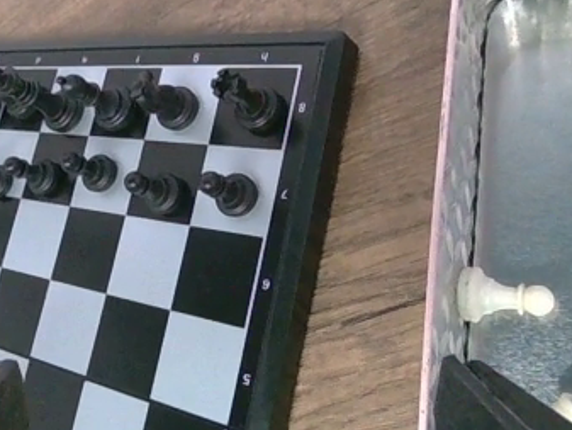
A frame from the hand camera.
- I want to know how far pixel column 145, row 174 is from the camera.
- 26.1 cm
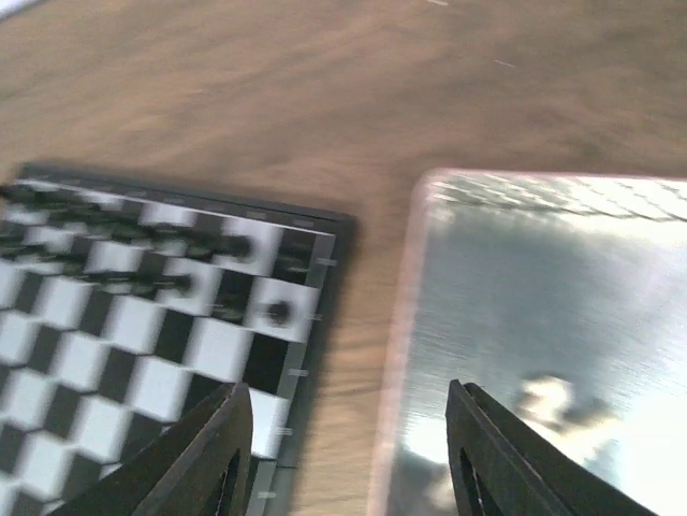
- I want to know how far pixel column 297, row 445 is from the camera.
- 22.2 cm
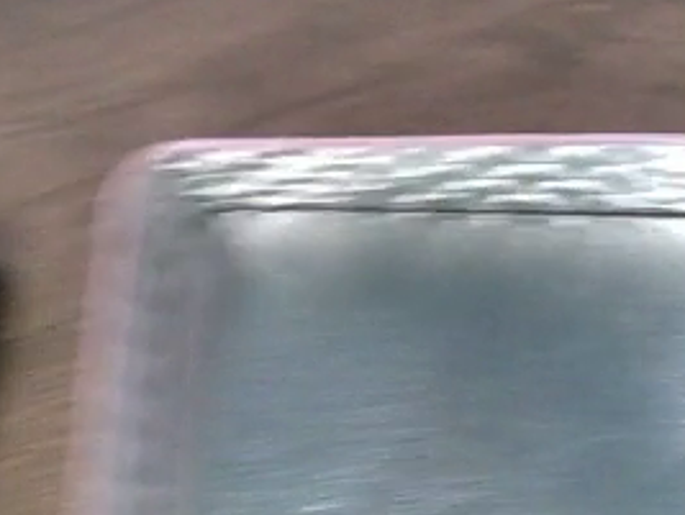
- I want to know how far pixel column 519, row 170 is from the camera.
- 19.6 cm
